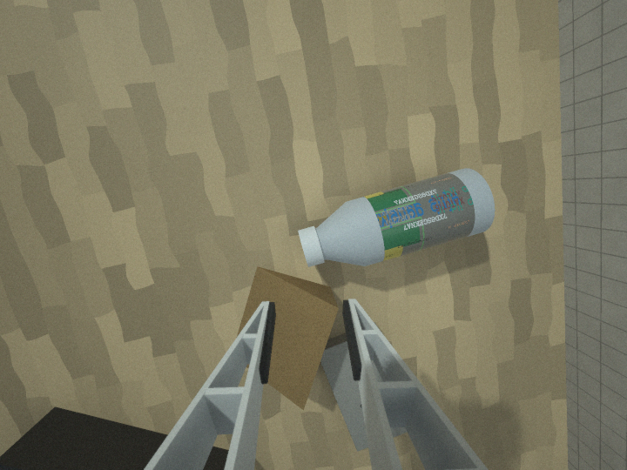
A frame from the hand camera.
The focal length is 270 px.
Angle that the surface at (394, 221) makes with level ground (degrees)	15 degrees
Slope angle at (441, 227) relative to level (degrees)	16 degrees
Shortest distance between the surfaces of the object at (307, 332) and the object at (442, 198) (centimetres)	2 cm
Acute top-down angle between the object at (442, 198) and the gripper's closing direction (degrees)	14 degrees
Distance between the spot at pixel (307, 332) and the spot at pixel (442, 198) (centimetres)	14 cm
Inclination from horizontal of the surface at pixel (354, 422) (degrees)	0 degrees
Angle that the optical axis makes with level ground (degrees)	80 degrees
